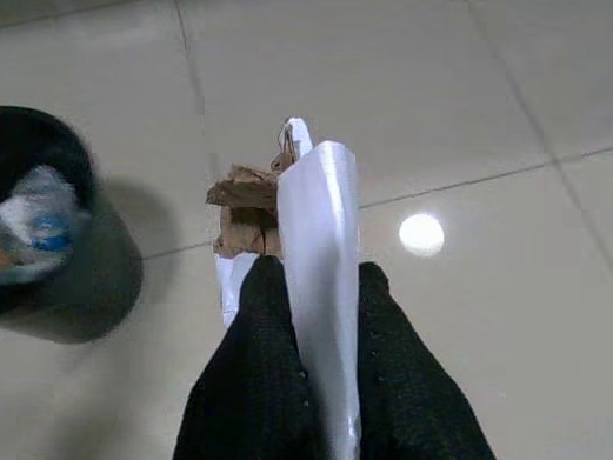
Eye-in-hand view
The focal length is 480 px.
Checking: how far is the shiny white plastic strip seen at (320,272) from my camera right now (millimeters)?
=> 69 mm
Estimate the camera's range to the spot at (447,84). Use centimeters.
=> 86.2 cm
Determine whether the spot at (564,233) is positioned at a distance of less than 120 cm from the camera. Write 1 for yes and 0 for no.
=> 1
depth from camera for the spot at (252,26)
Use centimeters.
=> 89.9 cm
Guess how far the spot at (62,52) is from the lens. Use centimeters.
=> 86.7 cm
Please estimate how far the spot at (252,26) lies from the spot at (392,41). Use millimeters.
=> 264 mm
